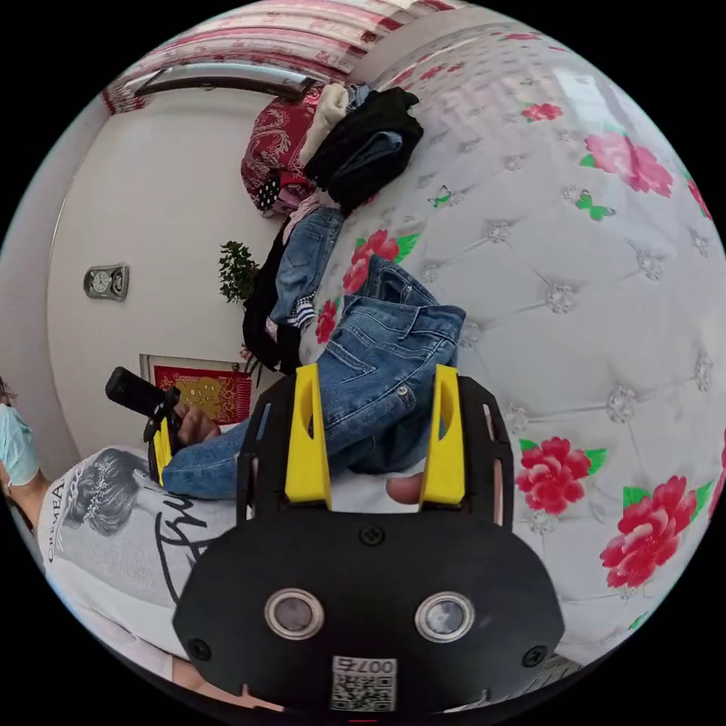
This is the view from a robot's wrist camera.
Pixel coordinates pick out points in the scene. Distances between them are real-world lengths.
distance from the spot at pixel (316, 195) to the spot at pixel (341, 206) is roughly 38.8 centimetres
In this photo, of the spot at pixel (306, 234) and the spot at pixel (487, 376), the one closer to the camera is the spot at pixel (487, 376).
Given the spot at pixel (341, 206) and the spot at pixel (548, 442), the farther one from the lens is the spot at pixel (341, 206).
The range from the camera to the spot at pixel (316, 195) is 77.3 centimetres.
The distance between the lens and the spot at pixel (466, 210) is 24.8 centimetres.
The distance from the camera to the spot at pixel (257, 342) is 83.4 centimetres.
